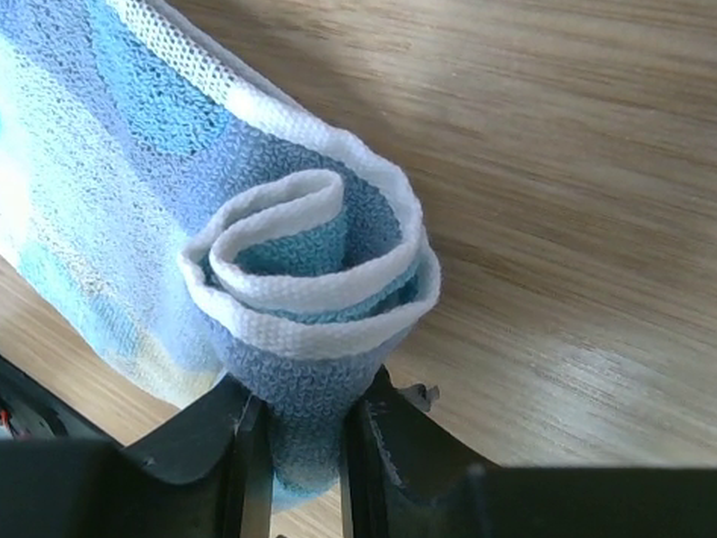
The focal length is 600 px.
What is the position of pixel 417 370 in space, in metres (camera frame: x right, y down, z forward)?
(0.015, 0.025, 0.150)

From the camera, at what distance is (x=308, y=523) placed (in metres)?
0.25

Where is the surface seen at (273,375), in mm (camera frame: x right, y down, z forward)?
(-15, 18, 100)

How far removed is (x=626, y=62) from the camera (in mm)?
86

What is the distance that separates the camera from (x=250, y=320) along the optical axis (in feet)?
0.32

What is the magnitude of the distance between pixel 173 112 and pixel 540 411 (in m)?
0.10

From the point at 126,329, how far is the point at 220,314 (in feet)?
0.33

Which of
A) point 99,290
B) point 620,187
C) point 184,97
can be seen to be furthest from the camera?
point 99,290

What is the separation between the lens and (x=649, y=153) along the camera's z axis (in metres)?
0.09

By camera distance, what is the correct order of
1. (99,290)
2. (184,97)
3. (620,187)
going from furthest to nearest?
1. (99,290)
2. (184,97)
3. (620,187)

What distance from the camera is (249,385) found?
4.06 inches

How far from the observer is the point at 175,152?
12.8 cm

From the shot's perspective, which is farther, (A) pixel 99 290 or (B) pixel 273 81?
(A) pixel 99 290

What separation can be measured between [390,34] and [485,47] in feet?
0.06

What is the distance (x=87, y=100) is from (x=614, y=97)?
0.11m

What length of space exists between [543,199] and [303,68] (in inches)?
2.04

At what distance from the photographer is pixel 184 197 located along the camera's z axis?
13.3 centimetres

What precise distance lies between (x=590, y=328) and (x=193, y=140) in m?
0.09

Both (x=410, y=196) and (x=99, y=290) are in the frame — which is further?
(x=99, y=290)

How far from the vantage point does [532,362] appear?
12.7 centimetres

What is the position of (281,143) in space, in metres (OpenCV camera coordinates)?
(-0.015, -0.024, 0.112)

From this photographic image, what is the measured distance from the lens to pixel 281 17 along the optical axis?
4.42 inches

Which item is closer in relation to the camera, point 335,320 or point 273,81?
point 335,320
